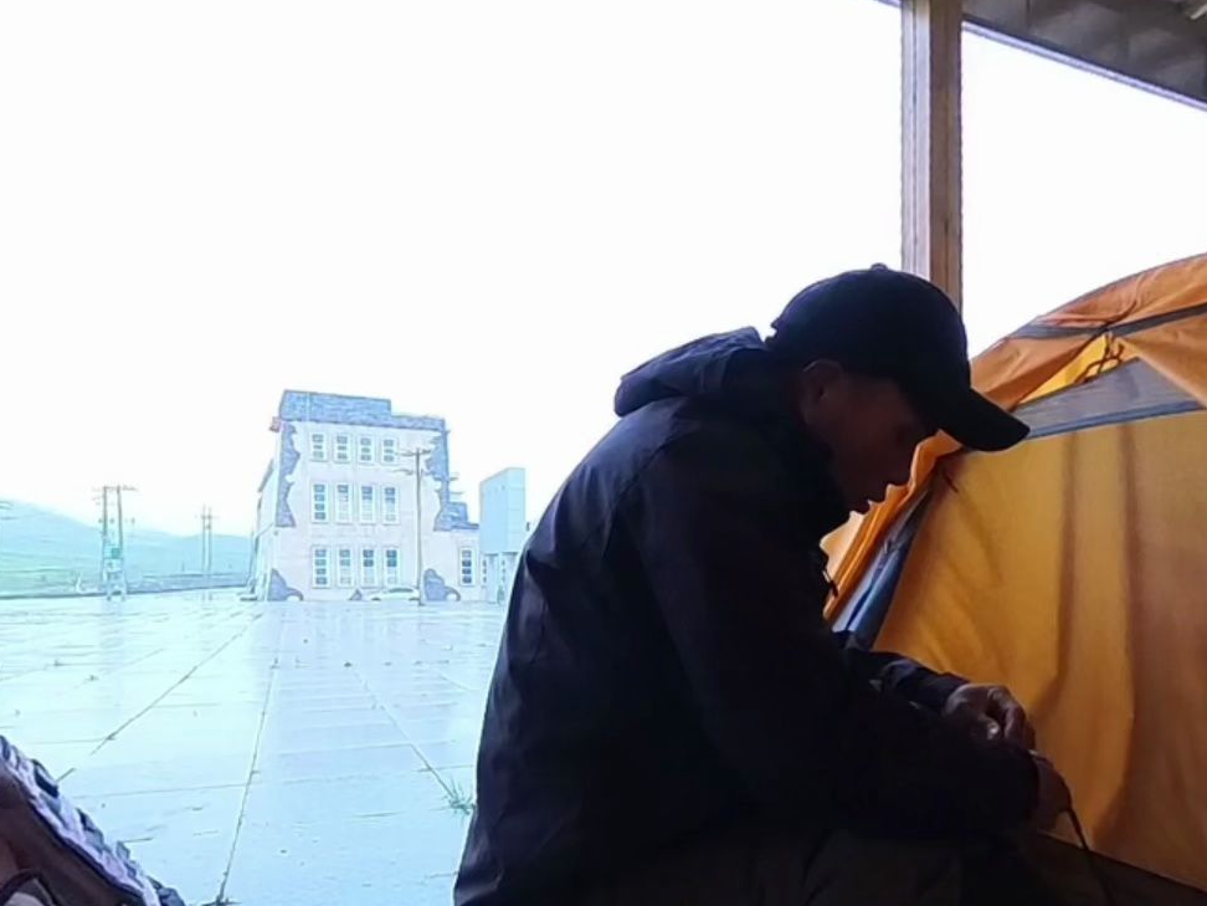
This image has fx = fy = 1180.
Give me the range from the camera to the black jacket.
Answer:
Approximately 107.9cm
In this picture, how far from the camera is the black baseball cap?
Answer:
Approximately 116.6cm
From this vantage point, how far off is pixel <735, 843>?
Answer:
Approximately 116.4cm
Not the pixel distance, the real one: how far is the black baseball cap near <898, 348> from the black jacket near <697, 658>?
Answer:
Approximately 37.2cm
Where along the depth axis is pixel <583, 707>, counting from the camera?
Answer:
Approximately 114.0cm
